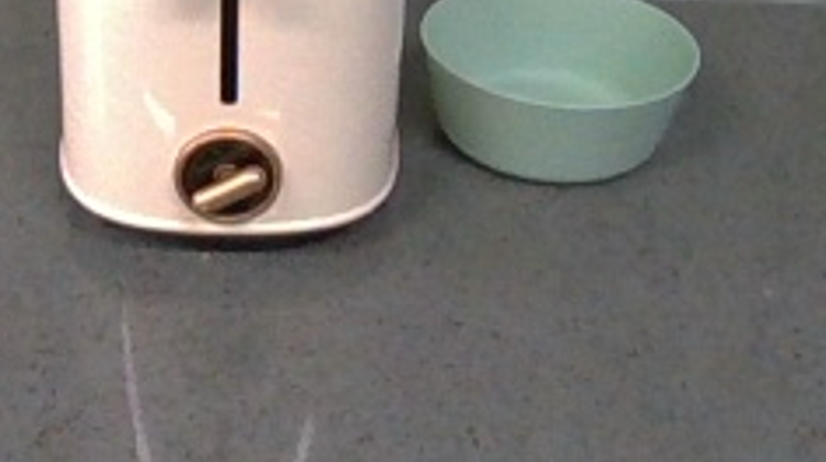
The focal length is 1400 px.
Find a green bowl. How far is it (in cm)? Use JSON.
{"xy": [533, 120], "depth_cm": 56.8}
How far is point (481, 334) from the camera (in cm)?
50.6
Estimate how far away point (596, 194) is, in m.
0.589
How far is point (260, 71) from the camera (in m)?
0.489
